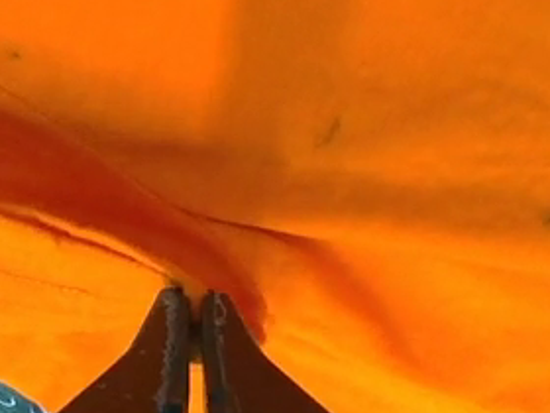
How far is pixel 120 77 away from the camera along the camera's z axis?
0.168 metres

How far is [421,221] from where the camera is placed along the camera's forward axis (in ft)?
0.532

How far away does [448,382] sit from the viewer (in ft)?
0.612

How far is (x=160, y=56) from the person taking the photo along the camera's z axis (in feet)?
0.535

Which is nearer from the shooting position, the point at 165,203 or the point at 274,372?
the point at 274,372

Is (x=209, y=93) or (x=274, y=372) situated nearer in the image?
(x=274, y=372)

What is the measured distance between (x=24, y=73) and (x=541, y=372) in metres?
0.137

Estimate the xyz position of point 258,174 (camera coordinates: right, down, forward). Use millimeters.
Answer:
(-4, -7, 169)

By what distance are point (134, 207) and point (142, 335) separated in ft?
0.224

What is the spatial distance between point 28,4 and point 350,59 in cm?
7.2

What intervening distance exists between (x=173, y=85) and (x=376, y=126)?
44 millimetres

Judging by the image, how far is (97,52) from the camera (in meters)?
0.166

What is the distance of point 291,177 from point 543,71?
2.11 inches

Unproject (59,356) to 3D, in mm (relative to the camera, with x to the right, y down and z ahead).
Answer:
(-68, 47, 236)

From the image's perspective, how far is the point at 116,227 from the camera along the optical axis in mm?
177

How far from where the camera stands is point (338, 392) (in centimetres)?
20.6

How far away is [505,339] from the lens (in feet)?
0.585

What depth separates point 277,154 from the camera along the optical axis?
0.165 m

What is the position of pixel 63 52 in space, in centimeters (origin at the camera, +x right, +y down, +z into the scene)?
(-4.7, -3.5, 16.9)
